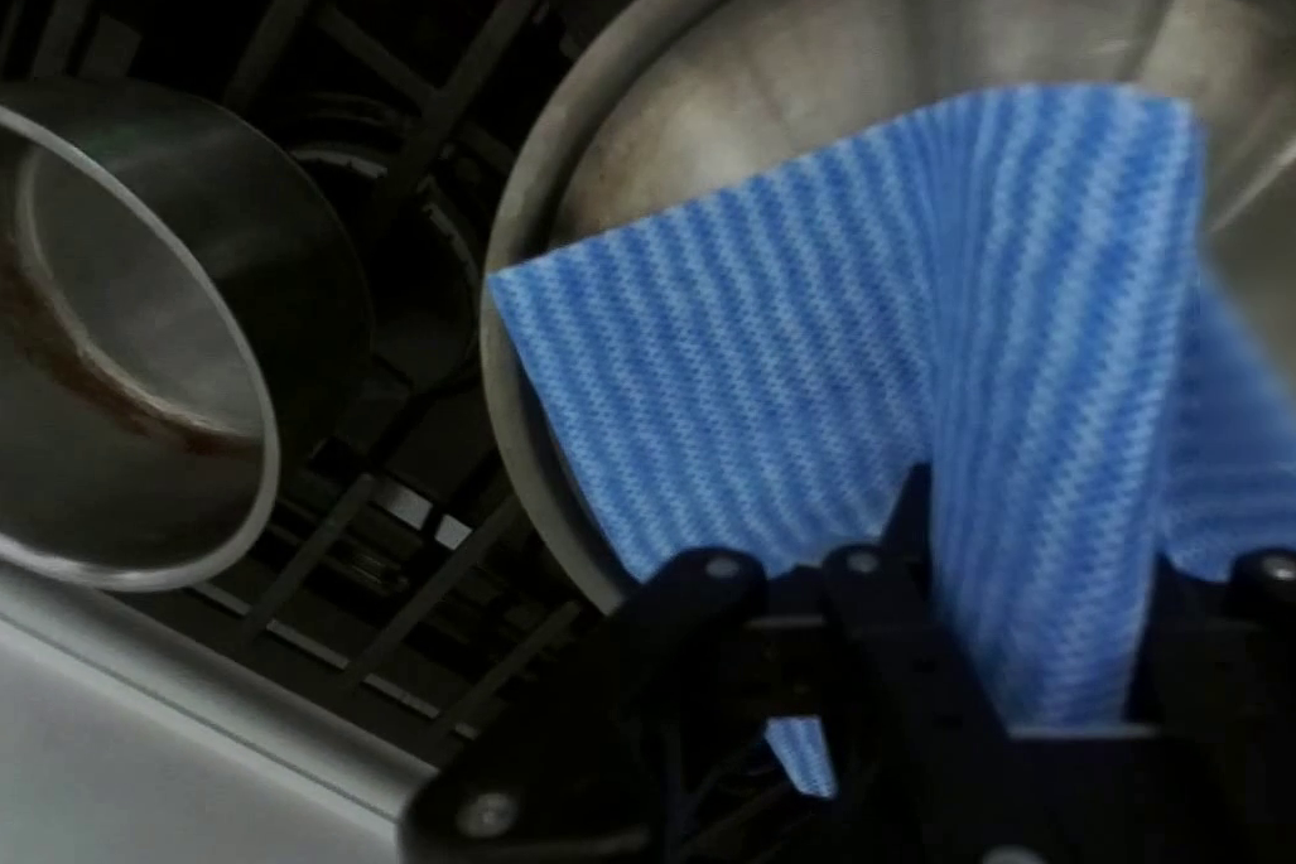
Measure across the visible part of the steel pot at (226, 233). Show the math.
True size ≈ 15.1 cm
Opposite edges: (172, 91), (172, 589)
Apparent size = 589 - 91 = 498 px
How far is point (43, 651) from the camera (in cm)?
46.8
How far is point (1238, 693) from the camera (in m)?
0.09
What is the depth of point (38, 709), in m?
0.46
